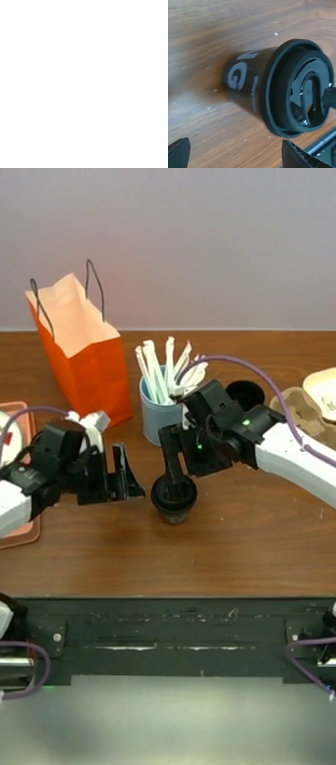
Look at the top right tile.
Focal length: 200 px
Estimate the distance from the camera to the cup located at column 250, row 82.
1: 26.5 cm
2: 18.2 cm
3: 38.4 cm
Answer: 2
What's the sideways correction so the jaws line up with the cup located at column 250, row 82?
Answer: 1.3 cm right
